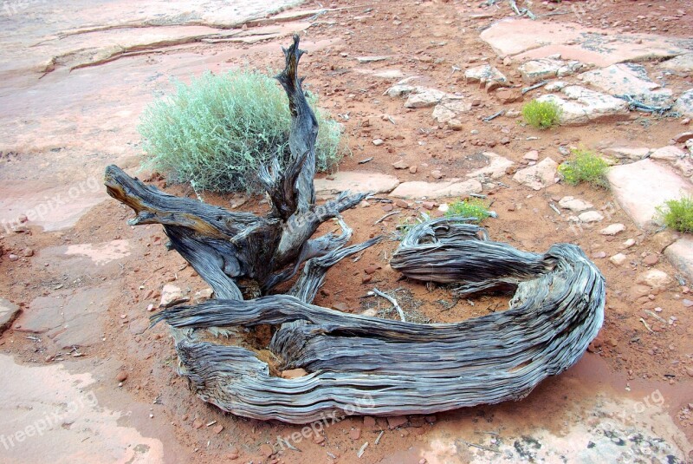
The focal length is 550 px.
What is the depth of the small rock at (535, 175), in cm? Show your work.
Edge pixels: (516, 182), (557, 163)
Real size ≈ 34.6 cm
Apparent size = sqrt((557 - 516)^2 + (182 - 163)^2) = 45 px
Depth = focal length * real size / apparent size = 550 * 34.6 / 45 = 422.9 cm
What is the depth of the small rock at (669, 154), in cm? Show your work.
Edge pixels: (649, 155), (685, 155)
Real size ≈ 26.2 cm
Apparent size = 685 - 649 = 36 px
Depth = focal length * real size / apparent size = 550 * 26.2 / 36 = 400.3 cm
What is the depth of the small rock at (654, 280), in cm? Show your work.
Edge pixels: (640, 273), (671, 285)
Real size ≈ 18.5 cm
Apparent size = sqrt((671 - 640)^2 + (285 - 273)^2) = 33 px
Depth = focal length * real size / apparent size = 550 * 18.5 / 33 = 308.3 cm
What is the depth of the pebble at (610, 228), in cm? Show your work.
Edge pixels: (602, 234), (623, 224)
Real size ≈ 15.2 cm
Apparent size = sqrt((623 - 602)^2 + (234 - 224)^2) = 23 px
Depth = focal length * real size / apparent size = 550 * 15.2 / 23 = 363.5 cm
